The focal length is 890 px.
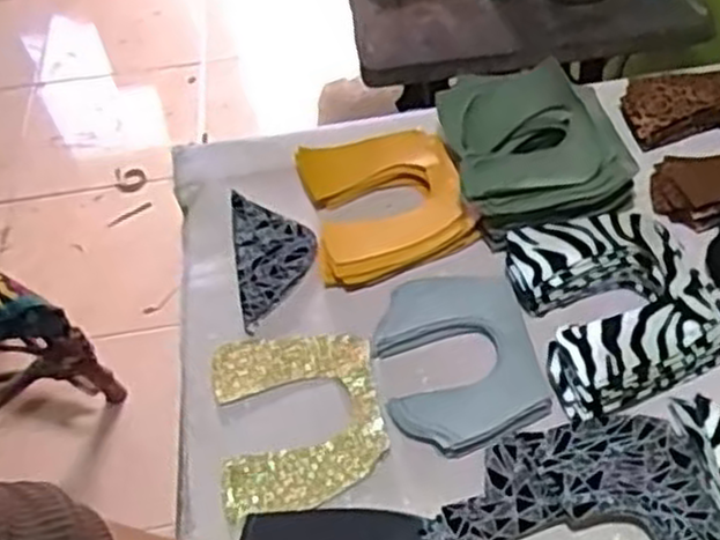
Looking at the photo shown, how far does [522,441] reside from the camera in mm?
622

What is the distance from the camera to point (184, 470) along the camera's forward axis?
0.67 metres

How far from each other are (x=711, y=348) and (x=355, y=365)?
27.0cm

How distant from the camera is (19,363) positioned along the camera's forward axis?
1.42 meters

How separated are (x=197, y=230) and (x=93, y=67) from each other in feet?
5.07

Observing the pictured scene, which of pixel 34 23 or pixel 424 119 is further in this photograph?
pixel 34 23

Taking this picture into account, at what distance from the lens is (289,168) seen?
0.84m

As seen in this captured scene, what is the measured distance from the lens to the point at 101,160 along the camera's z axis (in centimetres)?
198.7

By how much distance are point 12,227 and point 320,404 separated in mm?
1374

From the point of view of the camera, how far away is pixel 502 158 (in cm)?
75.6

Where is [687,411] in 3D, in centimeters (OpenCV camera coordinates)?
(23.9, 10.3, 63.1)

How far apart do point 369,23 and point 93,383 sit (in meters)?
0.83

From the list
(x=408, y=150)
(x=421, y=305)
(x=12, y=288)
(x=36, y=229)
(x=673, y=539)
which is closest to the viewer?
(x=673, y=539)

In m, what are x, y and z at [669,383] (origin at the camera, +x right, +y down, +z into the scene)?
(0.229, 0.084, 0.641)

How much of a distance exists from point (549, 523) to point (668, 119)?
408mm

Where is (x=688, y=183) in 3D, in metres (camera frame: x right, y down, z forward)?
(0.290, -0.077, 0.765)

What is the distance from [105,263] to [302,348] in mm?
1181

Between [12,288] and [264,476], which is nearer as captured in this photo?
[264,476]

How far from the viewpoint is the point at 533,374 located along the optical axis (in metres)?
0.66

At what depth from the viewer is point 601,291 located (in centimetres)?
71.2

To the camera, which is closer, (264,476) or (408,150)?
(264,476)

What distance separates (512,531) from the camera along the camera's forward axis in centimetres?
59.0

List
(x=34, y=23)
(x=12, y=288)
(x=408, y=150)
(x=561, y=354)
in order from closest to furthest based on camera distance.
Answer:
1. (x=561, y=354)
2. (x=408, y=150)
3. (x=12, y=288)
4. (x=34, y=23)
